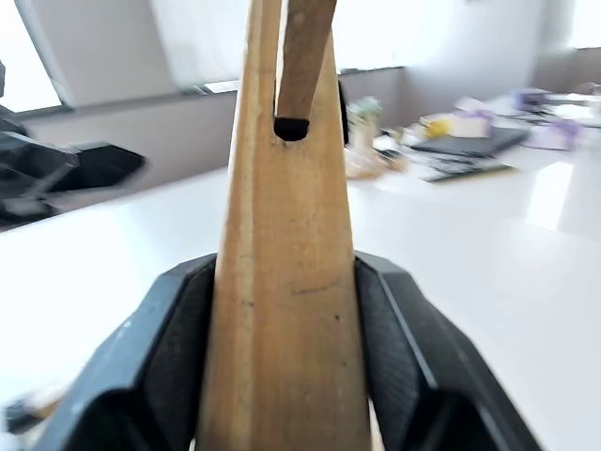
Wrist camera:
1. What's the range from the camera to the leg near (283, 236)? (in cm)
8.5 centimeters.
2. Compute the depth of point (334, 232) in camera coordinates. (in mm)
88 millimeters.
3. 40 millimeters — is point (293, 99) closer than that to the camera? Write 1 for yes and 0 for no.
0
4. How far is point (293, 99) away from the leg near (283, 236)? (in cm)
4.3 centimeters.
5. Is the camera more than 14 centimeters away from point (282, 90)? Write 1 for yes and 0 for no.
0
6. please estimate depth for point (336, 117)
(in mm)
102 millimeters.
